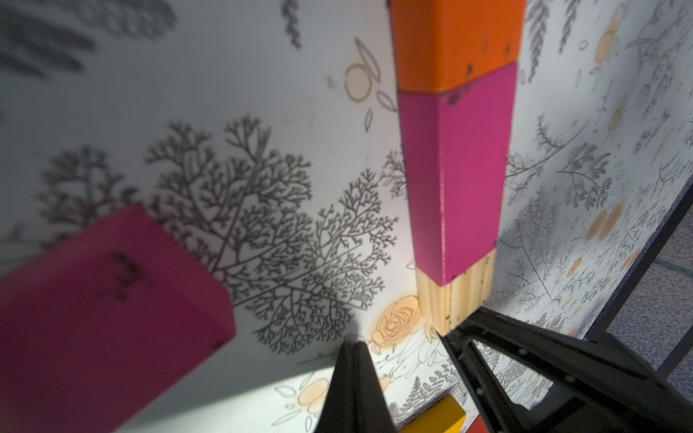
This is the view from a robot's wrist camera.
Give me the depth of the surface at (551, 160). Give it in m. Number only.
0.122
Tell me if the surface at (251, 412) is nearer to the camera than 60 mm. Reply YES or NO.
NO
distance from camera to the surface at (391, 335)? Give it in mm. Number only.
108
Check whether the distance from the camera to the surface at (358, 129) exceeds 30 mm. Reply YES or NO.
YES
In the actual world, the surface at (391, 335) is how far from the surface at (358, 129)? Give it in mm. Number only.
85
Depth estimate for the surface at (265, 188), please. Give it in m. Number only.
0.056
